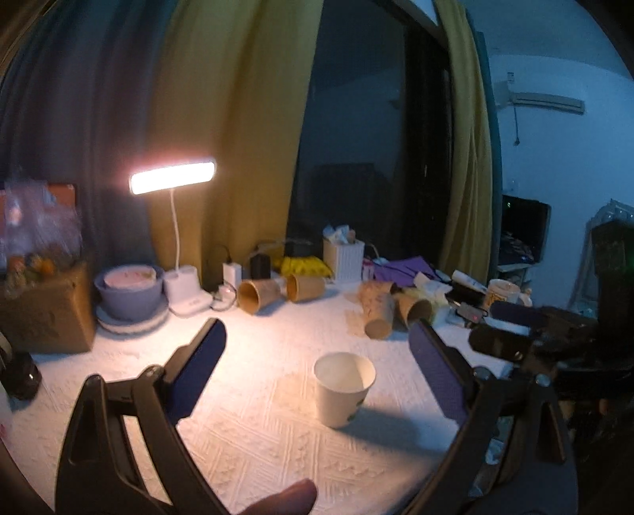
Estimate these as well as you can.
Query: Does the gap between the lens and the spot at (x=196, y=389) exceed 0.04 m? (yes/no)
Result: yes
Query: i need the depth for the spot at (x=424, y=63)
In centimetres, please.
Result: 96.1 cm.
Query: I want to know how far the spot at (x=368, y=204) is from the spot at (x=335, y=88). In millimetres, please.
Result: Straight line: 579 mm.
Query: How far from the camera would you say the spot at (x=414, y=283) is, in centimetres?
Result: It's roughly 56.6 cm from the lens.
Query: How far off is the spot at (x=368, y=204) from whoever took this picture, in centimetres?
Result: Depth: 114.2 cm.
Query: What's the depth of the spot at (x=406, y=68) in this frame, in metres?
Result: About 1.083 m from the camera.
